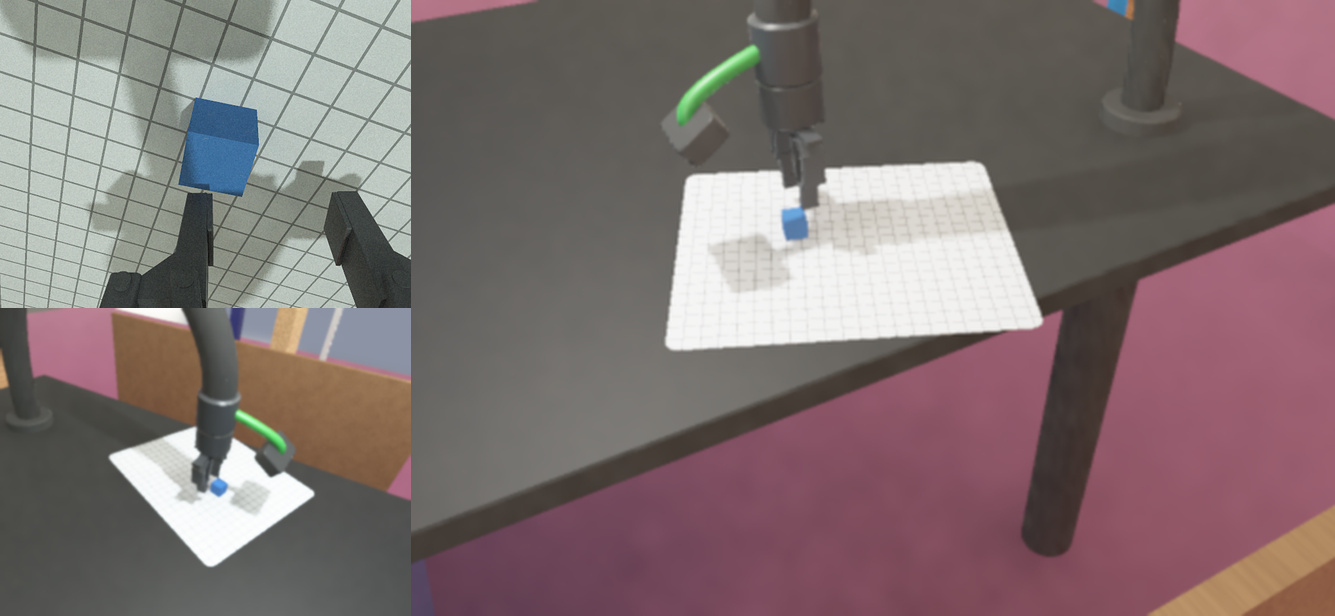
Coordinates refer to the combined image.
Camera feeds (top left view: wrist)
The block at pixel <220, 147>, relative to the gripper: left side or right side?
I'd say left.
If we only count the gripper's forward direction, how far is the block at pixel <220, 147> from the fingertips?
0.6 centimeters or so.
